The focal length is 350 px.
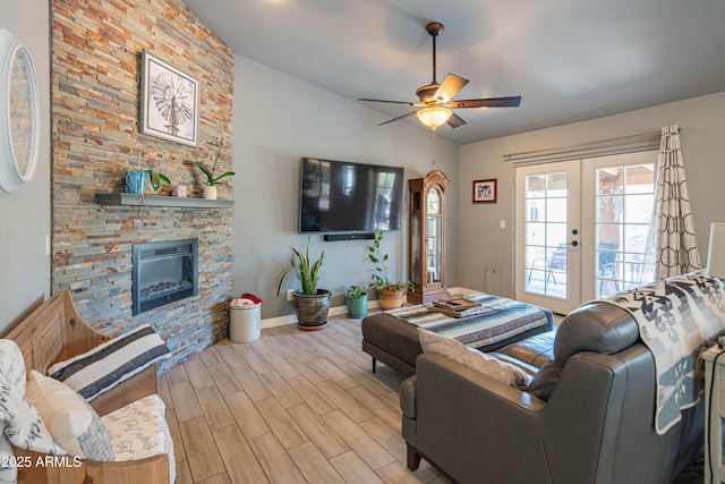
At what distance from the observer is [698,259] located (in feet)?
11.2

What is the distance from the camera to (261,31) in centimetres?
330

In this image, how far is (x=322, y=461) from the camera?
1943 millimetres

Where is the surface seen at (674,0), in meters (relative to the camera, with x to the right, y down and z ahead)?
(2.01, -1.55, 2.29)

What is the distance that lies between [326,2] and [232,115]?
1.62 metres

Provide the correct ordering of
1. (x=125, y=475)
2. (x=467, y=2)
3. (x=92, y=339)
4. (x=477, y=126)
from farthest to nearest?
(x=477, y=126) → (x=467, y=2) → (x=92, y=339) → (x=125, y=475)

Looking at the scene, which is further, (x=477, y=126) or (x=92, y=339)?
(x=477, y=126)

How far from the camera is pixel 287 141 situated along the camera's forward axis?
420cm

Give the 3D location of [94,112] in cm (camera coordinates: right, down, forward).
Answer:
(-181, -87, 240)

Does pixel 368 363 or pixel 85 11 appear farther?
pixel 368 363

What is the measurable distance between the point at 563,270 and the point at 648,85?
2.28 m

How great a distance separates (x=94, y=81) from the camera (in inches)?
94.0

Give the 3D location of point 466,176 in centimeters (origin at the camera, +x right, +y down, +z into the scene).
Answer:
(170, -108, 581)

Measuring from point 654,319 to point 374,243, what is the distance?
12.5 feet

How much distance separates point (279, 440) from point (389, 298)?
2.85 meters

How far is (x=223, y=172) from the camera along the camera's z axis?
3.65 m

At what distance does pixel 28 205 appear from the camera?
1778mm

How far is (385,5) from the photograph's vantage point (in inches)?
105

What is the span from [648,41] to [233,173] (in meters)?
3.62

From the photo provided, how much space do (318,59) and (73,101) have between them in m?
2.22

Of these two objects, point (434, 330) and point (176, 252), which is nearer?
point (434, 330)

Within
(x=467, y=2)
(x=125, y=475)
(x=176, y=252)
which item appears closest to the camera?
(x=125, y=475)

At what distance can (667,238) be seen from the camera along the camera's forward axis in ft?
11.7
